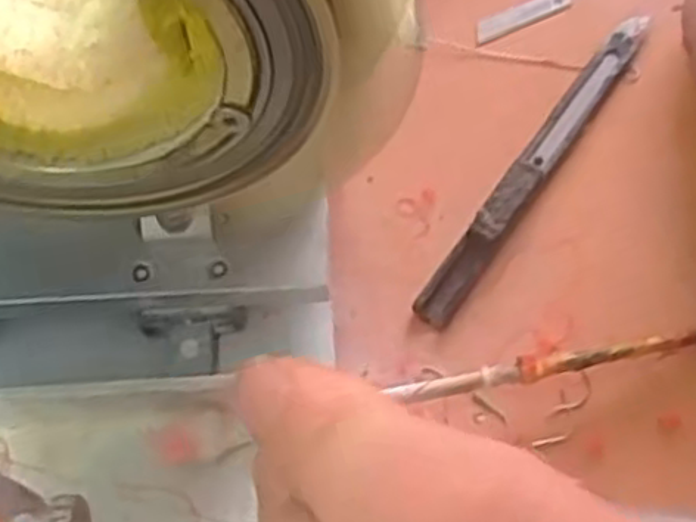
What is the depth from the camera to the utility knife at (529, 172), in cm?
30.0
